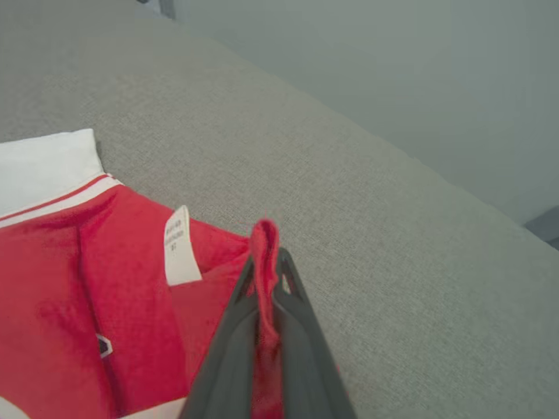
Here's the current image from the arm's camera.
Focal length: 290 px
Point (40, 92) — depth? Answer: 25.0 cm
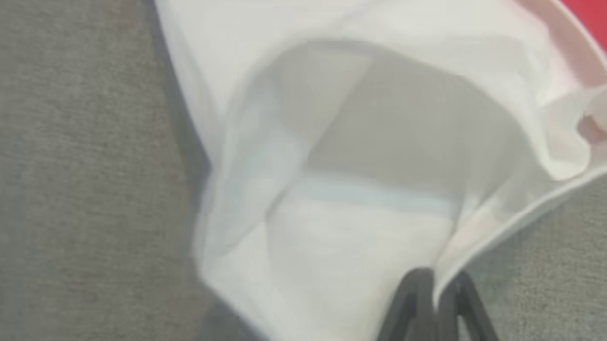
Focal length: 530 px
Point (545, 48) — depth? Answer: 15.3 cm
